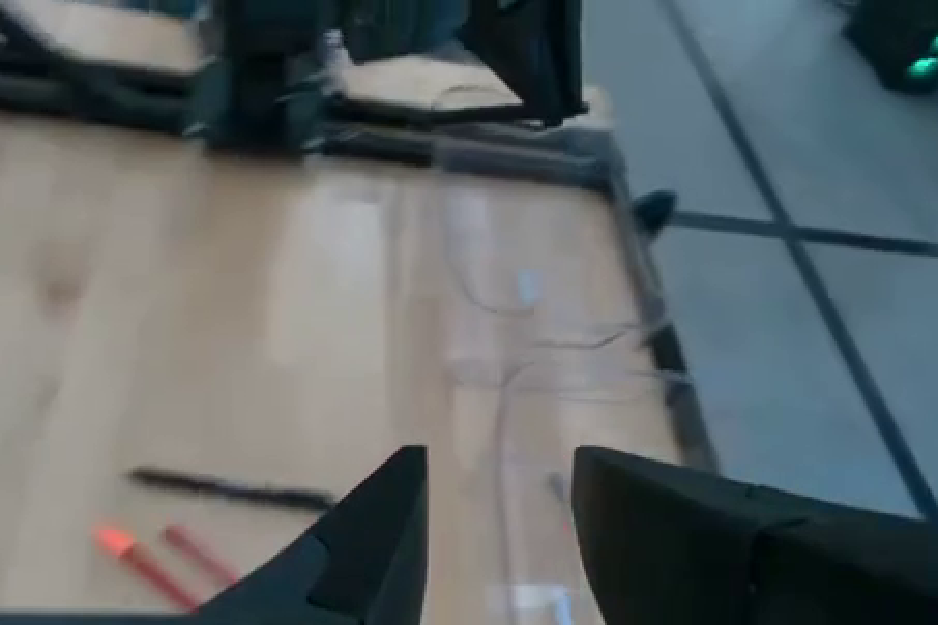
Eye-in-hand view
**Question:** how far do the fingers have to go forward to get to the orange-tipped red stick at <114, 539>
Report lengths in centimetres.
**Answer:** 25.7 centimetres.

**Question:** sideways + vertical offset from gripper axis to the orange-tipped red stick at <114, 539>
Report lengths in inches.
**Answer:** Left 8.2 inches, then down 7.5 inches.

